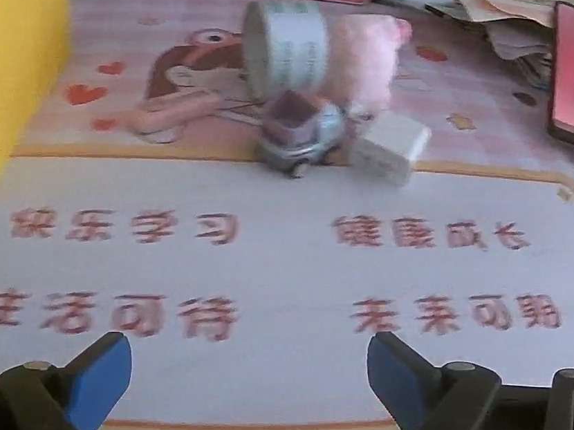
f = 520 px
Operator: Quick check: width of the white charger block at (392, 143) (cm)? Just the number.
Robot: 4.1
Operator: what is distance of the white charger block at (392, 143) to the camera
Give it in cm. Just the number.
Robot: 33.6
